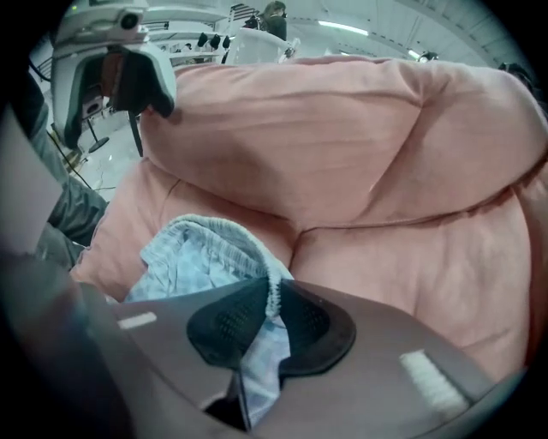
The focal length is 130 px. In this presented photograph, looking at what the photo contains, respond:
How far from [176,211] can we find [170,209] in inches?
0.53

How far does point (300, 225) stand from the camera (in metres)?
0.17

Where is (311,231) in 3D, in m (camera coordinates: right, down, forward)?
(0.041, 0.021, 0.155)

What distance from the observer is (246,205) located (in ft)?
0.57

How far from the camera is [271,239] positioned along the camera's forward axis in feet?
0.56

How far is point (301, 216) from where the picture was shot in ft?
0.54

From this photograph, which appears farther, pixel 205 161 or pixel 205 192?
pixel 205 192

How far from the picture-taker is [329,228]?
0.14 m

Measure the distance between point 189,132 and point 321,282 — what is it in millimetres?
218

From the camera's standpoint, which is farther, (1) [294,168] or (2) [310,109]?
(1) [294,168]

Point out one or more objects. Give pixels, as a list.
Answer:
- waistband (221, 229)

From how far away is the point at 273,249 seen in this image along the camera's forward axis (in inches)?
6.54

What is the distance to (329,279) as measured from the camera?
0.379 feet

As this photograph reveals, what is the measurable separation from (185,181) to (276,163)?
0.15m

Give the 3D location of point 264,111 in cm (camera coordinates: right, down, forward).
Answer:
(-1.2, -9.2, 9.8)

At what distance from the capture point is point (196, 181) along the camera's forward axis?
0.532 feet

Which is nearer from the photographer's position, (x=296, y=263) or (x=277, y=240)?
(x=296, y=263)

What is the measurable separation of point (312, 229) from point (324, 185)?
55mm
